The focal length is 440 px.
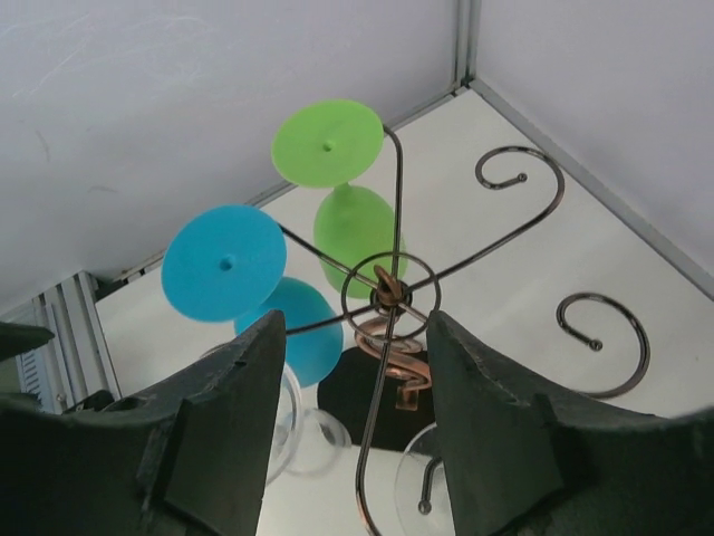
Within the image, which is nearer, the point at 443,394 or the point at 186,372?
the point at 186,372

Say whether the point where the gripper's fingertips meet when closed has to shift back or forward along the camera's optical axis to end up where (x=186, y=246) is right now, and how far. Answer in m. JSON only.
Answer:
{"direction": "forward", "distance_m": 0.111}

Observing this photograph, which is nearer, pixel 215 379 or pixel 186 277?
pixel 215 379

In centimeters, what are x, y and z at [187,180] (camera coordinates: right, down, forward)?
(-26.6, -13.5, 66.9)

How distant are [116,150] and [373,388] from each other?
45.6 centimetres

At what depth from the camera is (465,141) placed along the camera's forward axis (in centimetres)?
69.7

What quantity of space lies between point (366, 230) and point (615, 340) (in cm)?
37.4

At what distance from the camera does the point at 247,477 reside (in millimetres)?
93

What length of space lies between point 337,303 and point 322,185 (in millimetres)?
345

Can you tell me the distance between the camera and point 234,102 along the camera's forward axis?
61.0 cm

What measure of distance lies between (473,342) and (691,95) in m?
0.512

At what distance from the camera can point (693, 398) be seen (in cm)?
48.6

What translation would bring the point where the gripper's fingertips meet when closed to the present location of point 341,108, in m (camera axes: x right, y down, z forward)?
(-0.011, -0.125, 0.148)

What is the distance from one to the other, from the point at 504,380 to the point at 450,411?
0.026 meters

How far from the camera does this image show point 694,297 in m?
0.536

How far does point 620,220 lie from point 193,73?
602 mm

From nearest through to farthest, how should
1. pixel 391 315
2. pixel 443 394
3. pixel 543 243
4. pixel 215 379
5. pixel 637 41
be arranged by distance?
pixel 215 379
pixel 443 394
pixel 391 315
pixel 637 41
pixel 543 243

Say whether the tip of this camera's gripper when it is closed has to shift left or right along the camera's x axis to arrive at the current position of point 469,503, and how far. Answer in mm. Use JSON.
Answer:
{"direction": "right", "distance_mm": 25}

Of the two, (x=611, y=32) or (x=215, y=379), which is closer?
(x=215, y=379)

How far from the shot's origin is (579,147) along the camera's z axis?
64.4 cm

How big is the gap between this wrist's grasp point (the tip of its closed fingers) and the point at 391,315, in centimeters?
9.9

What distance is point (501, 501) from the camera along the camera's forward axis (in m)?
0.073

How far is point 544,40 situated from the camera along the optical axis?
0.589 meters

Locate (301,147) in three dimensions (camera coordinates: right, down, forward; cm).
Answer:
(-3.9, -7.9, 28.9)

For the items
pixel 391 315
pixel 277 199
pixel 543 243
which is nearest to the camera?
pixel 391 315

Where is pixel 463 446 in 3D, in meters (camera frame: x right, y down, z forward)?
(0.023, 0.040, 0.097)

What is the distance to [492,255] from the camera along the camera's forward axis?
0.600 metres
